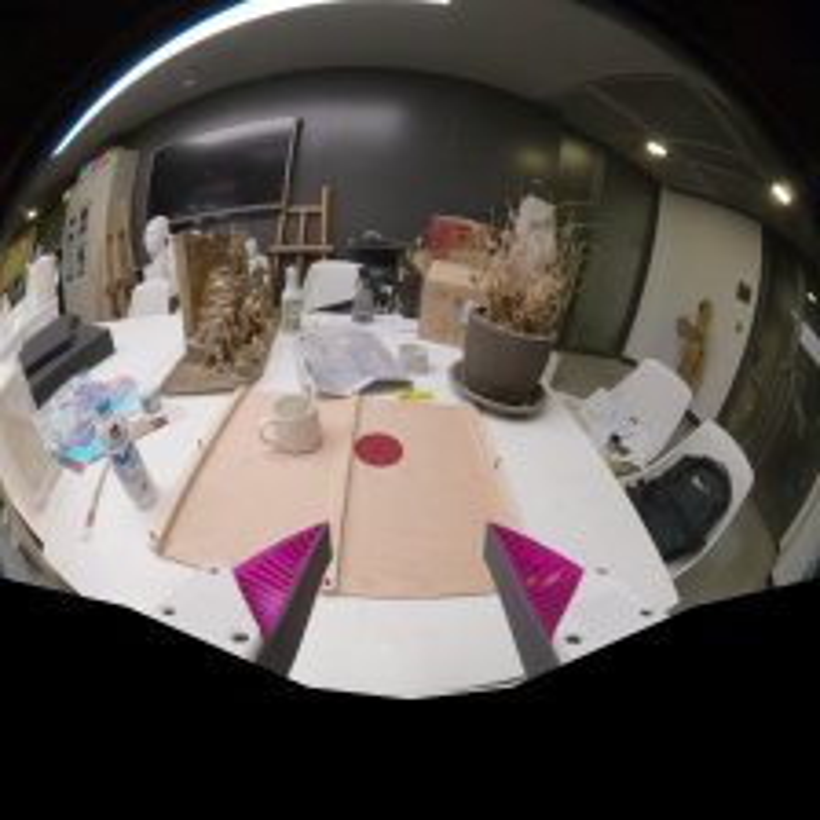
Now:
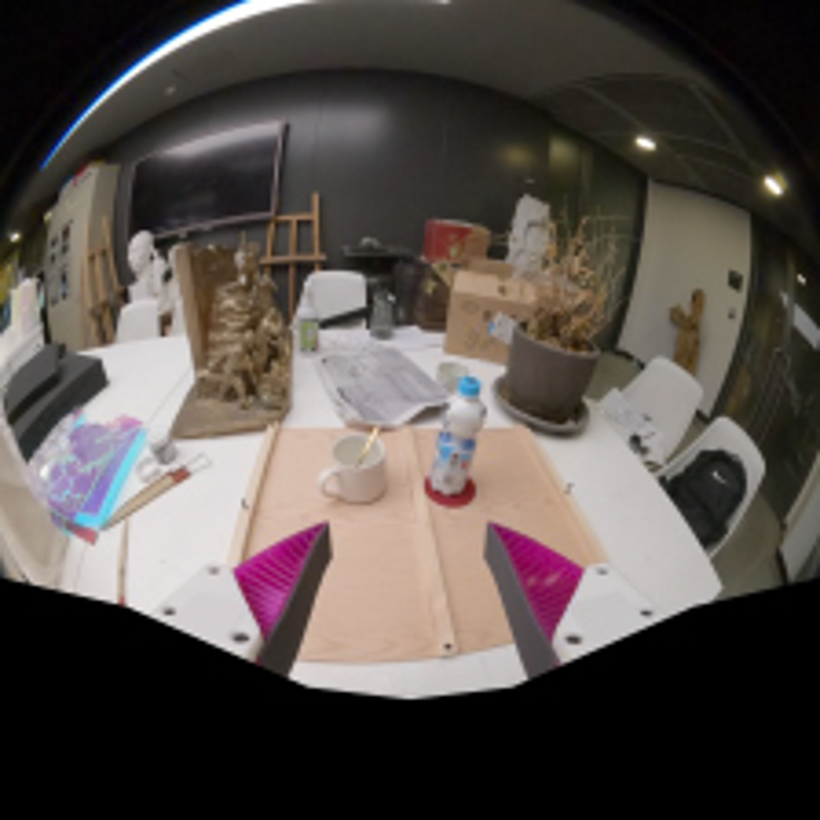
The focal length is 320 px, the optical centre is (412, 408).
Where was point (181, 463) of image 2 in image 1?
[162, 413]
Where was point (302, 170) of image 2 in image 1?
[313, 164]
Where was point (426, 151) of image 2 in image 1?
[434, 150]
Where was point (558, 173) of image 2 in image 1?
[569, 177]
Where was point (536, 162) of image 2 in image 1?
[547, 165]
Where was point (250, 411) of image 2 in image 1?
[225, 375]
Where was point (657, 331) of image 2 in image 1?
[663, 340]
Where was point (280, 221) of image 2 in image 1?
[290, 212]
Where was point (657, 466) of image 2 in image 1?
[635, 468]
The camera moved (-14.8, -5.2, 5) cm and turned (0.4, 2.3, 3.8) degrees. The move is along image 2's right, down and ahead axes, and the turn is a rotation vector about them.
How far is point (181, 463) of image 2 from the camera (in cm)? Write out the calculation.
Match in image 1: (162, 413)
Lens distortion: too large to triangulate
Depth by eye ≈ 50.3 cm
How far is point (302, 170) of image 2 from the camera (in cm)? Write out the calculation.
Match in image 1: (313, 164)
Lens distortion: too large to triangulate
Depth by eye ≈ 182.2 cm
